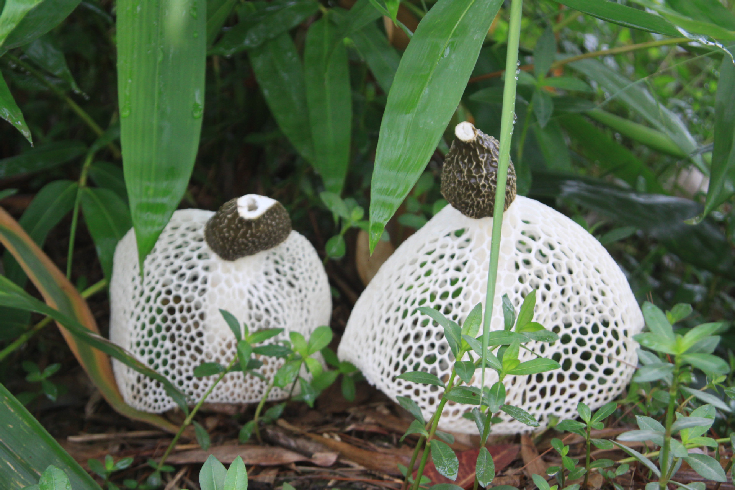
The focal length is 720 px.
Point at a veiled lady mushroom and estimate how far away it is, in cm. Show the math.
Location: (464, 281)
Opposite edges: (382, 268), (638, 332)
Apparent span = √((638 - 382)² + (332 - 268)²) = 264 px
Physical span ≈ 13.6 cm
Depth = focal length × physical span / apparent span = 720 × 13.6 / 264 = 37.1 cm
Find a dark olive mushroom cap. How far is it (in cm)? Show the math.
Location: (474, 172)
Opposite edges: (467, 122), (480, 217)
Apparent span = √((480 - 467)² + (217 - 122)²) = 96 px
Physical span ≈ 4.7 cm
Depth = focal length × physical span / apparent span = 720 × 4.7 / 96 = 35.2 cm
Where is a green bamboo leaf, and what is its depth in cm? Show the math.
Location: (329, 103)
Opposite edges: (322, 18), (334, 192)
Apparent span = √((334 - 322)² + (192 - 18)²) = 174 px
Physical span ≈ 10.5 cm
Depth = focal length × physical span / apparent span = 720 × 10.5 / 174 = 43.4 cm
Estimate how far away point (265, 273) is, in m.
0.421
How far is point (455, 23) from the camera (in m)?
0.306
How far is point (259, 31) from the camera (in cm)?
44.3
